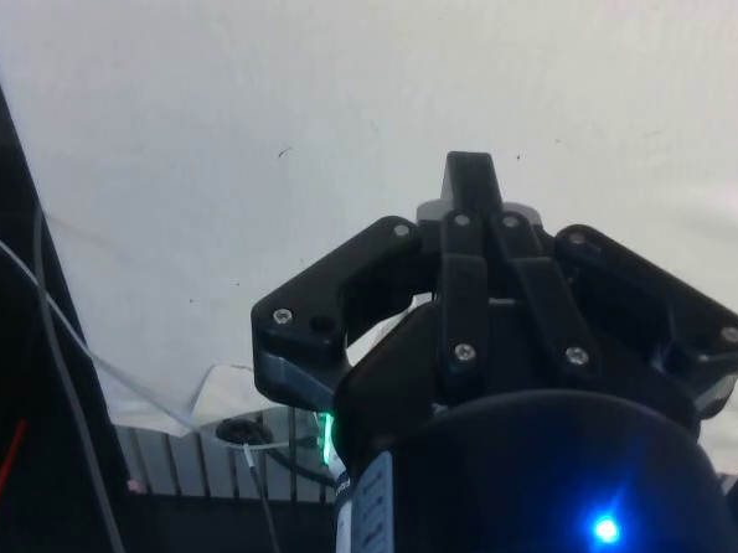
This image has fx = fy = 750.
(1) checking depth order, the point at (222, 399) or the point at (303, 180) nearer the camera?
Solution: The point at (303, 180).
(2) Camera-wise, the point at (617, 222) or the point at (640, 52), which is closer?
Solution: The point at (640, 52).
(3) does the camera sit more than 40 inches from the point at (27, 212)
Yes or no?
Solution: No.
(4) Depth comparison between the point at (29, 360) and the point at (153, 208): which is farther?
Solution: The point at (29, 360).
(5) Any idea how far the point at (27, 212) is from the point at (29, 360)? (Unit: inches) Roughly is fine.
Solution: 14 inches.
(6) Straight-line distance, the point at (617, 222) to the point at (153, 208)? (Unit: inches) Roughly is fine.
Solution: 16 inches.
